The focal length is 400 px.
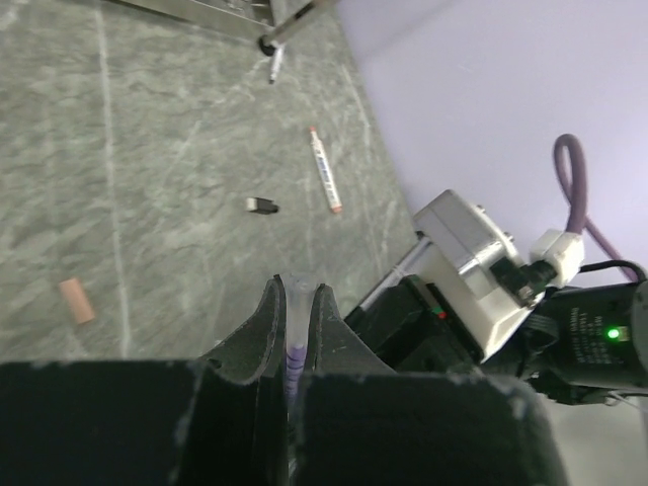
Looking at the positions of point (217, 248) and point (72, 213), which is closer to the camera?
point (72, 213)

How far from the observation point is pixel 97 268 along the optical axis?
0.285 meters

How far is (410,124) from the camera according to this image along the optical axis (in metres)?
0.667

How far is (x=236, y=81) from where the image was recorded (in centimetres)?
42.1

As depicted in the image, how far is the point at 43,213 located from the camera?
264mm

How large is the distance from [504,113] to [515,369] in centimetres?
46.2

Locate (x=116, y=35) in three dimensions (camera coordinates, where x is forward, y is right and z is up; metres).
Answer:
(0.326, -0.171, 0.174)

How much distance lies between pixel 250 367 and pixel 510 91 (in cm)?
62.2

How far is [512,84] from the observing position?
563mm

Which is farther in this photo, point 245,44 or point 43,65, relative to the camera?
point 245,44

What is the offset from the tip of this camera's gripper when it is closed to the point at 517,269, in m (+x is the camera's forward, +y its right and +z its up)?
(0.014, 0.087, 0.008)

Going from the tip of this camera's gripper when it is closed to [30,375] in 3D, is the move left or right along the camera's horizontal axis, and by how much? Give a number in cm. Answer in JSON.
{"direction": "left", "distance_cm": 1.9}

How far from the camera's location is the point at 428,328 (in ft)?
0.674

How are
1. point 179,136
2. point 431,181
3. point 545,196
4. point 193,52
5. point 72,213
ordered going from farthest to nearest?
1. point 431,181
2. point 545,196
3. point 193,52
4. point 179,136
5. point 72,213

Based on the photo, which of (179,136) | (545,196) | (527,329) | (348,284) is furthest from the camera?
(545,196)

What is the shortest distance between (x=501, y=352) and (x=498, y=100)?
47.0 centimetres

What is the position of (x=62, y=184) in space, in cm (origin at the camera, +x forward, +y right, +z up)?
(27.6, -18.3, 4.3)

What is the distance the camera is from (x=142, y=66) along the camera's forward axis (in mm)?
339

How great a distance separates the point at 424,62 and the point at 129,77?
45.6cm

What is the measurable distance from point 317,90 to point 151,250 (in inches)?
12.95

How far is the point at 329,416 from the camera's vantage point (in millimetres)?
31

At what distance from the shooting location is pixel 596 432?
2.623ft

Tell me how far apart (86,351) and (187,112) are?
0.222 metres

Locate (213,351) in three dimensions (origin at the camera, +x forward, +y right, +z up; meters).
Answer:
(0.085, -0.024, -0.023)

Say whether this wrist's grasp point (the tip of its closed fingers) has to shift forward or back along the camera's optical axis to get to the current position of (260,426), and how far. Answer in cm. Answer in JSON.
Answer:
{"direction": "back", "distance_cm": 9.5}

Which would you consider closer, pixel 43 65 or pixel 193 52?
pixel 43 65

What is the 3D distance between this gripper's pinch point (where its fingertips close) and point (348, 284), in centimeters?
36.5
